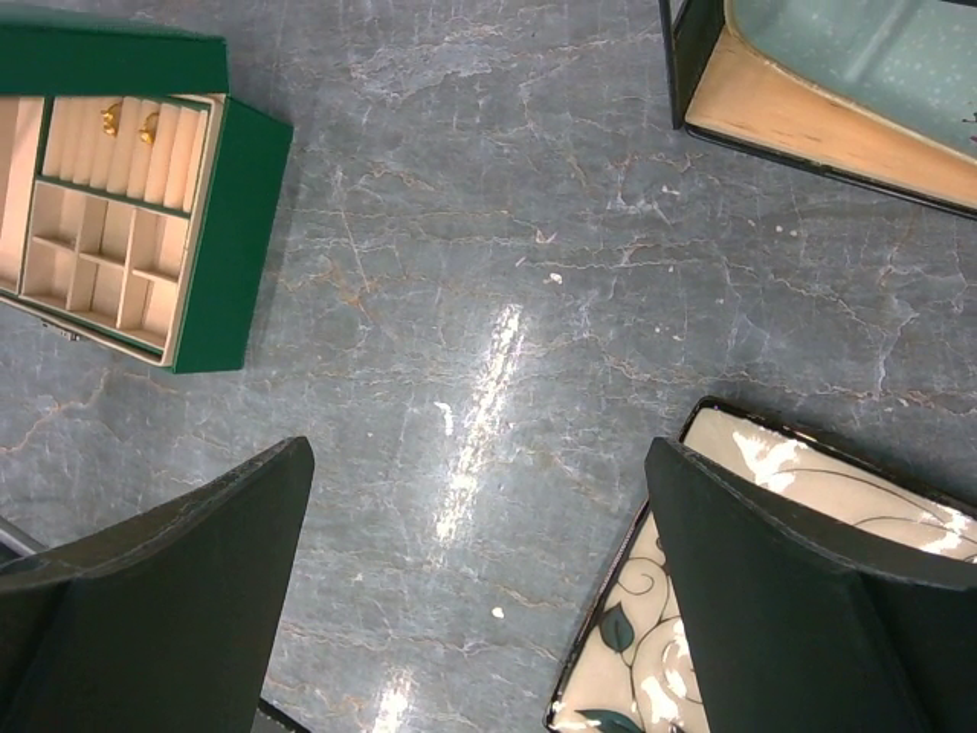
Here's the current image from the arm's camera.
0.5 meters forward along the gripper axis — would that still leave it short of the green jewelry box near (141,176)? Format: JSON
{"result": false}
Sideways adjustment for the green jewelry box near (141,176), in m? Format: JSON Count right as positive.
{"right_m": -0.21}
